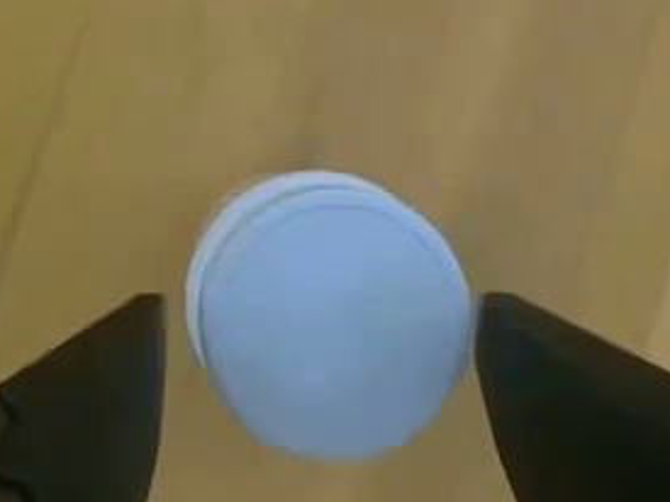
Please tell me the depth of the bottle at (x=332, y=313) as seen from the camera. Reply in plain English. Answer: The camera is 10.2 cm from the bottle at (x=332, y=313).
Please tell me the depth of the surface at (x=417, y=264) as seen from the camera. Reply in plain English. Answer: The camera is 10.4 cm from the surface at (x=417, y=264).
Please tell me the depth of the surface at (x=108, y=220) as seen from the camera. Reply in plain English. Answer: The camera is 16.8 cm from the surface at (x=108, y=220).
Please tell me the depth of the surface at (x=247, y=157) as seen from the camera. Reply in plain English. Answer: The camera is 17.2 cm from the surface at (x=247, y=157).
